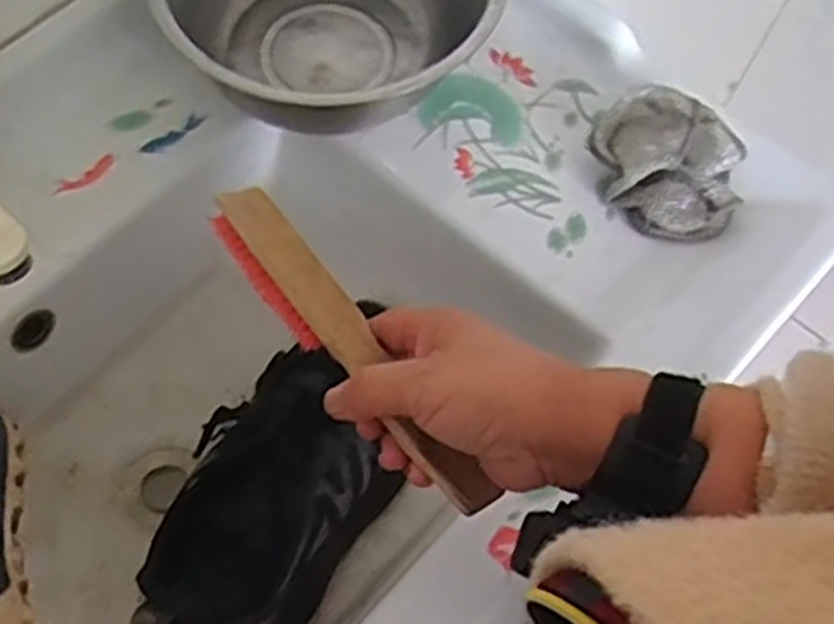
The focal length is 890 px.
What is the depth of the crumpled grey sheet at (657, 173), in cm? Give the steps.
Edge pixels: (590, 152), (747, 152)
Real size ≈ 9.7 cm
Apparent size = 747 - 590 = 157 px
Distance from the camera = focal length * real size / apparent size = 890 * 9.7 / 157 = 55.0 cm
